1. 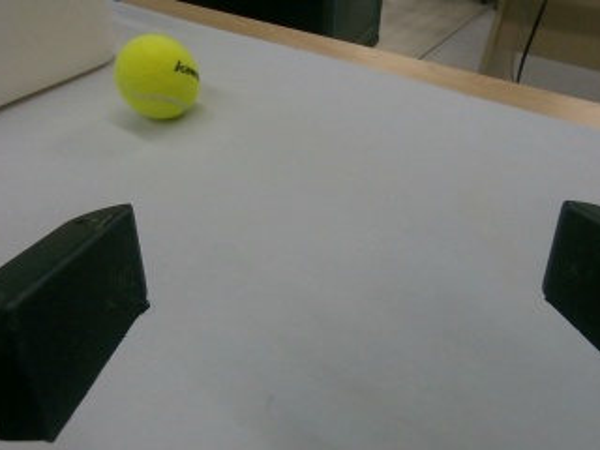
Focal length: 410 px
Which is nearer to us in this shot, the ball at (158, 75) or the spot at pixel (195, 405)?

the spot at pixel (195, 405)

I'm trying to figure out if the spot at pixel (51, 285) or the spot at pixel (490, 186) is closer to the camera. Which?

the spot at pixel (51, 285)

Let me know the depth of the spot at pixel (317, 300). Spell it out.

two hundred seventeen millimetres

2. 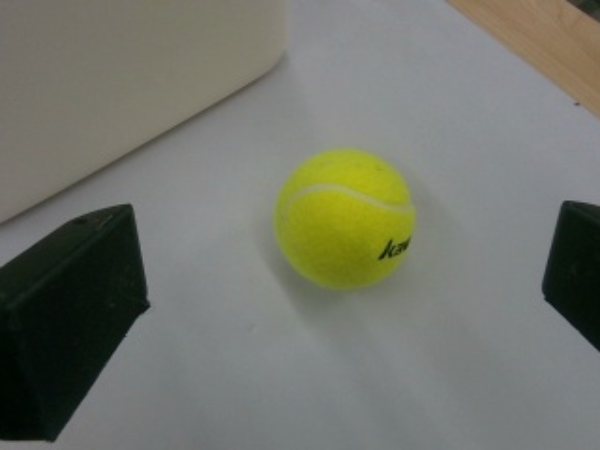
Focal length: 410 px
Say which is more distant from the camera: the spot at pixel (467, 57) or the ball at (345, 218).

the spot at pixel (467, 57)

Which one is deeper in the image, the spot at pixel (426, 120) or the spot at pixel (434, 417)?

the spot at pixel (426, 120)

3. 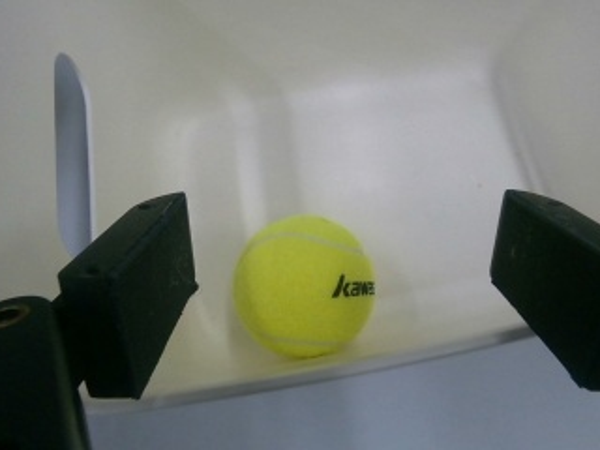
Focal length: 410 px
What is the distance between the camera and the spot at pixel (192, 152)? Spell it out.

two hundred fifty-two millimetres

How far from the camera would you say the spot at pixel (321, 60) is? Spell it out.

two hundred fifty-six millimetres

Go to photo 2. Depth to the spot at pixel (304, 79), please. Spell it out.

two hundred eighty millimetres

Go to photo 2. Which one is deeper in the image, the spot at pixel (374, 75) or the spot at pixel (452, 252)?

the spot at pixel (374, 75)

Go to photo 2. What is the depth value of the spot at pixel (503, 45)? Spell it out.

two hundred eighty-five millimetres

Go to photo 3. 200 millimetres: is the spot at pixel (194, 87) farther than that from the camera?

yes

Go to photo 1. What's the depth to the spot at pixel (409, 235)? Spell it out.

two hundred fifty millimetres

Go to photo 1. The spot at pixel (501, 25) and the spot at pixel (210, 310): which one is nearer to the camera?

the spot at pixel (210, 310)

